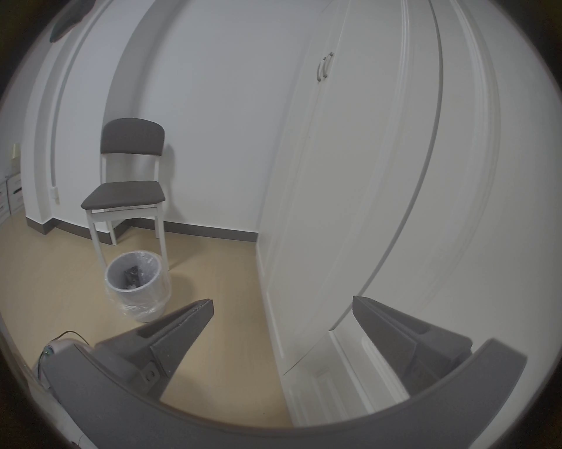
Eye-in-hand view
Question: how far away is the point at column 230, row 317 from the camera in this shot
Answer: around 62.2 cm

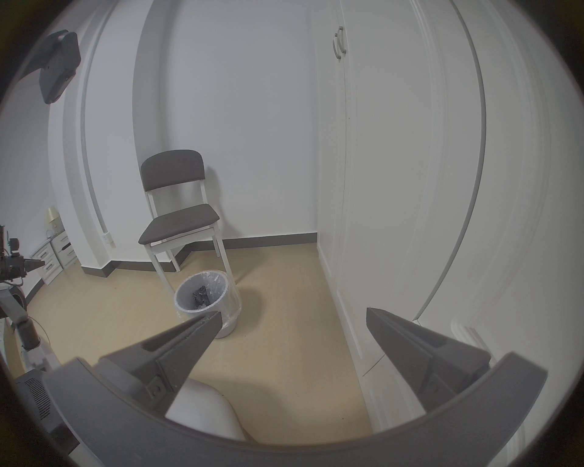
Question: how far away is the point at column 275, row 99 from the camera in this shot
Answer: around 79.5 cm

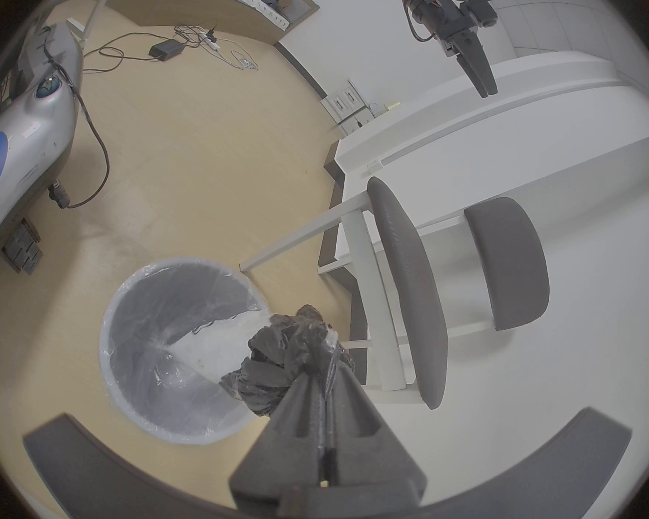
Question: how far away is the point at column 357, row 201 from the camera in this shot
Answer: around 32.0 cm

